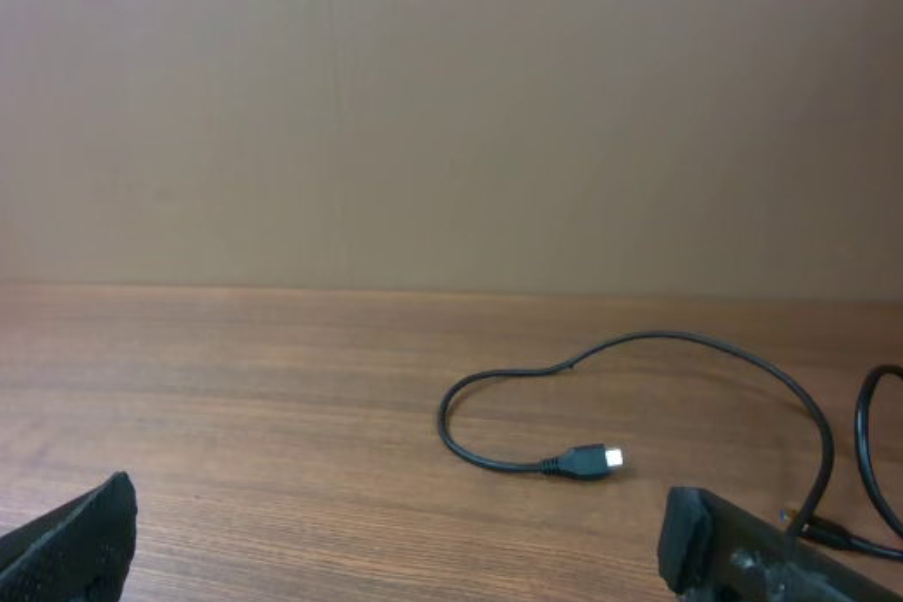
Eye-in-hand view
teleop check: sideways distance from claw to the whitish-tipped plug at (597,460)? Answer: right by 11.8 centimetres
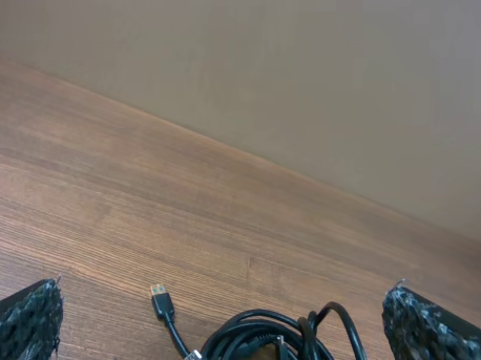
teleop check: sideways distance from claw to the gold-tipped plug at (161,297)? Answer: left by 5.6 centimetres
